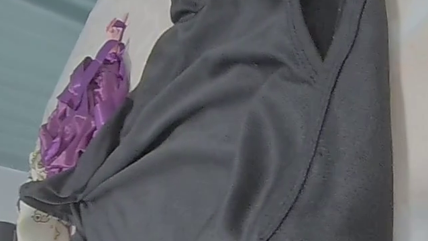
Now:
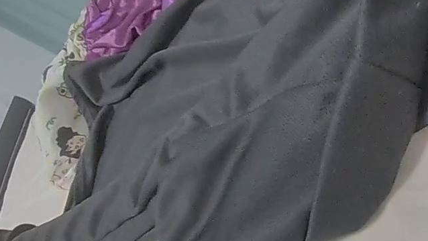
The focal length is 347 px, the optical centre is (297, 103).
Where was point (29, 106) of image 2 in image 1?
[13, 230]
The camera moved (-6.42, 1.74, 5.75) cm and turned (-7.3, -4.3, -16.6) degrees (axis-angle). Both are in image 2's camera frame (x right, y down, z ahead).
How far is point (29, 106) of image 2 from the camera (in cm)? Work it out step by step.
Match in image 1: (13, 230)
Lens distortion: too large to triangulate
Estimated depth ≈ 228.3 cm
